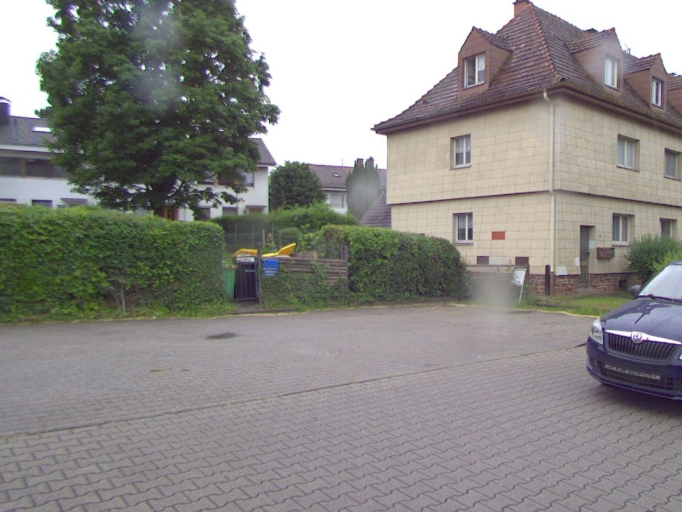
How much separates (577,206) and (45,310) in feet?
47.4

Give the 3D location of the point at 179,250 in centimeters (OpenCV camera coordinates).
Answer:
(-344, -10, 1293)

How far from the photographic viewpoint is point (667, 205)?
21.0 m

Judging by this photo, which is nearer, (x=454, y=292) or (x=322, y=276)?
(x=322, y=276)

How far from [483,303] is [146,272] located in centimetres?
919

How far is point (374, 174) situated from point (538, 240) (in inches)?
837

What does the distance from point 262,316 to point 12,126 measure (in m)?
38.1

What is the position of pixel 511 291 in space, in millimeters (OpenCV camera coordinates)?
(5051, 994, 16391)

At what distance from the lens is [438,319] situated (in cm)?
1217

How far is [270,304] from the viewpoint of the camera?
45.3ft

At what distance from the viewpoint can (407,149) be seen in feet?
72.9

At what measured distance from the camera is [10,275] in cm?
1125

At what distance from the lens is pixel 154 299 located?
1265cm

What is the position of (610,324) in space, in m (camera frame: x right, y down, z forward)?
(2.73, 0.67, 5.45)

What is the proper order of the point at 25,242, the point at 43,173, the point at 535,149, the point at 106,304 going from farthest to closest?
the point at 43,173 → the point at 535,149 → the point at 106,304 → the point at 25,242

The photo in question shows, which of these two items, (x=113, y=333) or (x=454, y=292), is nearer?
(x=113, y=333)

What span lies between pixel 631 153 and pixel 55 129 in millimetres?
25340

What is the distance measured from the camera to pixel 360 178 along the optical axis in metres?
37.2

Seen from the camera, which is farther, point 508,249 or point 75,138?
point 75,138

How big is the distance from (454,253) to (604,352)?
41.4ft

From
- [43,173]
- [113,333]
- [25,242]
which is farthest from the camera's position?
[43,173]

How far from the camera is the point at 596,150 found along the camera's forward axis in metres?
17.7

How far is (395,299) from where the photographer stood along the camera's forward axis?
16325 mm
